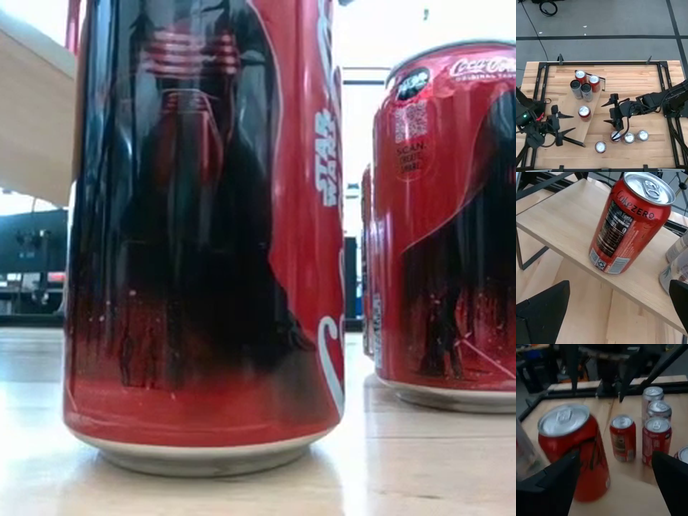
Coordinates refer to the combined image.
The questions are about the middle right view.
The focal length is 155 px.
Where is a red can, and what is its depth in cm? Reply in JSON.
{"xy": [629, 224], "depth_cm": 14.6}
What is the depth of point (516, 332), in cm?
5.4
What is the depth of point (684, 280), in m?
0.206
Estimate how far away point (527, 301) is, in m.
0.072
